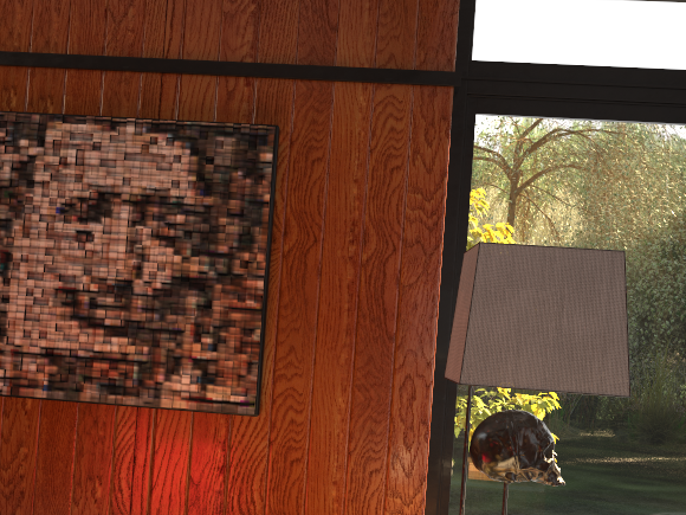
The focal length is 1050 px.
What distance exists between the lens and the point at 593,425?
10.5 ft

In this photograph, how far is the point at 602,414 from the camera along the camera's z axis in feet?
10.6

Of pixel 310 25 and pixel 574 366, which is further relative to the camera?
pixel 310 25

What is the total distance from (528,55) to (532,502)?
136 cm

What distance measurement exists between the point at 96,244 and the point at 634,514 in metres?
1.80

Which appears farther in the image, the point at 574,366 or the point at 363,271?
the point at 363,271

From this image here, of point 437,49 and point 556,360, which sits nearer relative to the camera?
point 556,360

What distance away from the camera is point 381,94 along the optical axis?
10.5ft

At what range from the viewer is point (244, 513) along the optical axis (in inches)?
123

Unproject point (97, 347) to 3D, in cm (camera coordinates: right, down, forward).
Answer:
(-74, 27, 309)

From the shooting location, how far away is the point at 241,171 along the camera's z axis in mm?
3121

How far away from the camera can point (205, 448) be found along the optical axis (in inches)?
123

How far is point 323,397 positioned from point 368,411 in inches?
5.5

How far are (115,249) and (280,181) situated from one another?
0.54 meters

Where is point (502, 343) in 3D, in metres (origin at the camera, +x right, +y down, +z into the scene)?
(0.30, 0.16, 2.02)

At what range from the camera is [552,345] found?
2017 mm

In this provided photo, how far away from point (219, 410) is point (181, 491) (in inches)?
11.4

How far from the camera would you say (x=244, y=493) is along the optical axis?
10.3ft

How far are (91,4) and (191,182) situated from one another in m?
0.65

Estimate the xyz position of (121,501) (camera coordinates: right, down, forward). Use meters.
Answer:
(-0.68, 0.74, 3.12)

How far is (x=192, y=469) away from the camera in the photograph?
10.3 ft
